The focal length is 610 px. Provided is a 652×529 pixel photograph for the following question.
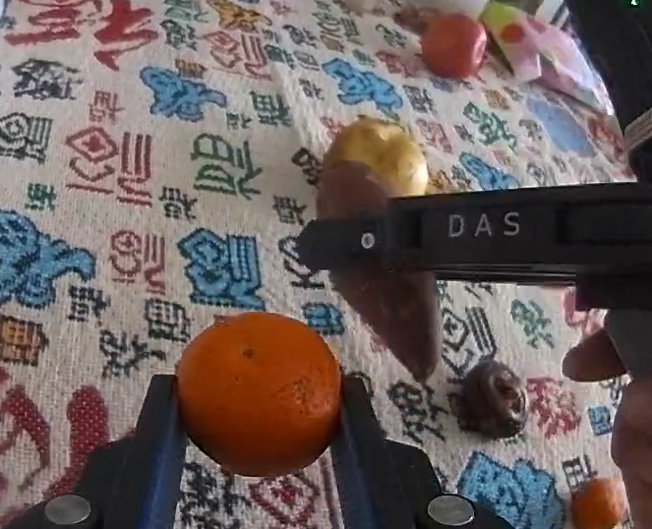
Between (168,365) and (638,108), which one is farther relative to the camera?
(168,365)

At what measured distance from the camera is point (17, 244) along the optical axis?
0.273 m

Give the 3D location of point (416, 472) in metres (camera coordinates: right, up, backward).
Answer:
(0.014, -0.032, -0.089)

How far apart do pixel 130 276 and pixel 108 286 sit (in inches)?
0.52

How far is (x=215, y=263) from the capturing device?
320 mm

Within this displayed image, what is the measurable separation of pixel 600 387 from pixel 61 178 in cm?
37.3

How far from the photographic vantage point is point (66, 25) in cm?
40.1

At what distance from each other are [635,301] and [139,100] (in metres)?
0.334

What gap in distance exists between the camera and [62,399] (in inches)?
9.32

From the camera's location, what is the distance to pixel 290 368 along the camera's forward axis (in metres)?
0.105

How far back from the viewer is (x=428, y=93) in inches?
22.04

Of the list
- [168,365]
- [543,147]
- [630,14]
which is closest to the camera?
[630,14]

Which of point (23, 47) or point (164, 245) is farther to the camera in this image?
point (23, 47)

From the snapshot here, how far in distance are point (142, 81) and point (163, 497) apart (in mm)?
365

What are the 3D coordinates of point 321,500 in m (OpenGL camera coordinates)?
(0.000, -0.106, -0.259)

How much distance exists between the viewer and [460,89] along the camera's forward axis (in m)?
0.596

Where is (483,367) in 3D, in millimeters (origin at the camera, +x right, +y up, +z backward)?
(88, -57, -328)

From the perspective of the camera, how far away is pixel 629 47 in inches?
6.37

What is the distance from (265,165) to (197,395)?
0.301 metres

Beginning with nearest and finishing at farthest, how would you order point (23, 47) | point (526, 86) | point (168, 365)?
point (168, 365) → point (23, 47) → point (526, 86)

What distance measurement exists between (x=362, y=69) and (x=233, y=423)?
0.482 metres

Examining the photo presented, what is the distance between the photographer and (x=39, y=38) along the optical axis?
1.249 ft

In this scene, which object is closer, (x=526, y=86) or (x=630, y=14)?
(x=630, y=14)
